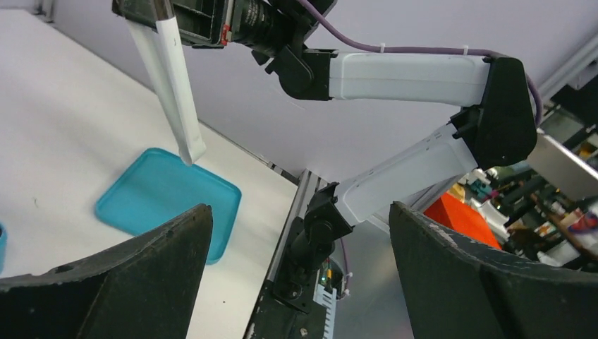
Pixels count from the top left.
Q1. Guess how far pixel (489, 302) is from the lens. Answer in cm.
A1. That's 7.0 cm.

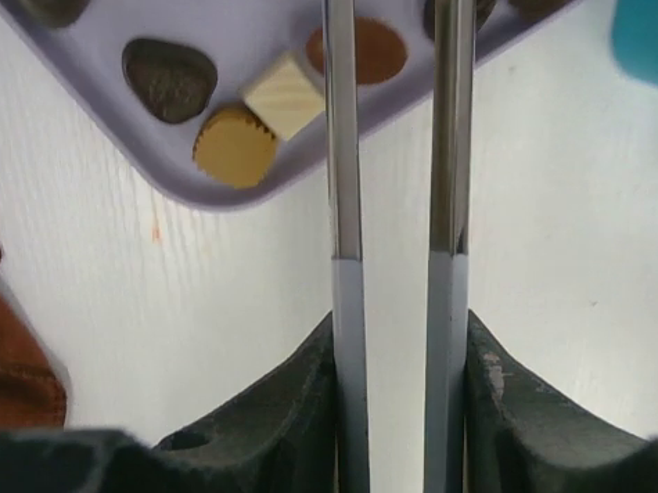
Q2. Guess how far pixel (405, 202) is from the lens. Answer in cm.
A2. That's 27.0 cm.

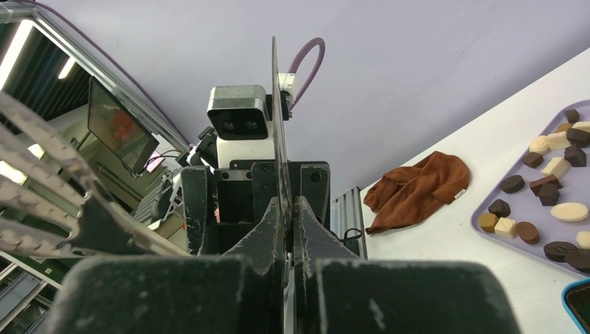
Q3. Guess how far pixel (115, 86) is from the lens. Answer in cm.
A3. That's 77.5 cm.

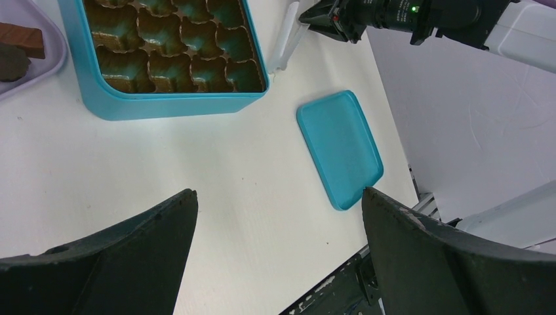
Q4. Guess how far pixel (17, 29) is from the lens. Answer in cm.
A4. That's 22.2 cm.

